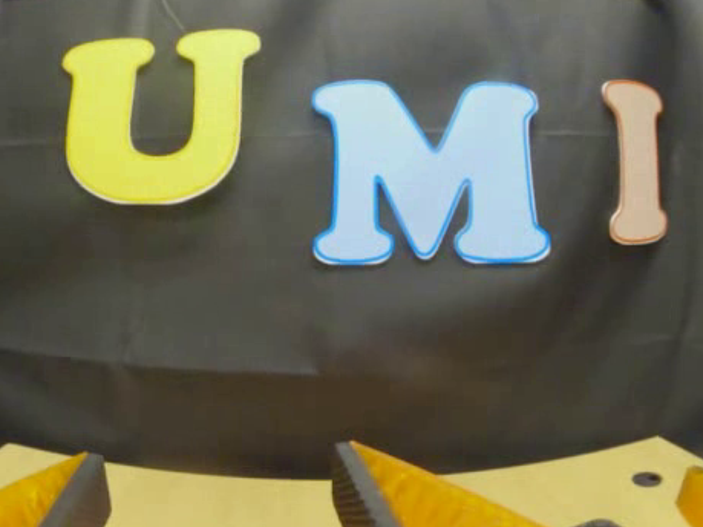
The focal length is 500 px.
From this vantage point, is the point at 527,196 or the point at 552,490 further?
the point at 527,196

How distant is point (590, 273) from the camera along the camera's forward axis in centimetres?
80.3

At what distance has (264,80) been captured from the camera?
804 millimetres

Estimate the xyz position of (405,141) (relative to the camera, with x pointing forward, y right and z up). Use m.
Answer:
(0.797, 0.096, 0.226)

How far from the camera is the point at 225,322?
0.75 meters

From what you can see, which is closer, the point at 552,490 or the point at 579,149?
the point at 552,490

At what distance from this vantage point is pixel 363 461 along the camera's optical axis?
14.0 centimetres

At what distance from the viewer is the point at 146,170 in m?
0.77

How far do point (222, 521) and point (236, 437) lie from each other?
0.18 m

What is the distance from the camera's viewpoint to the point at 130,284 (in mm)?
741

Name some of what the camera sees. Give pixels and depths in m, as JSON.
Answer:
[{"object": "worktop", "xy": [585, 483], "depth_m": 0.667}]

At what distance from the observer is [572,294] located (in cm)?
79.9

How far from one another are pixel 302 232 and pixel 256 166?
14.6cm

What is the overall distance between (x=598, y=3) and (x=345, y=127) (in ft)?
2.30

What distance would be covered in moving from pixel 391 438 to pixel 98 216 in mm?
650

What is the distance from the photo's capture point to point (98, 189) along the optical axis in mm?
759

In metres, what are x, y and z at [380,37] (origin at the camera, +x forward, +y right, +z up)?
(0.821, 0.077, 0.465)
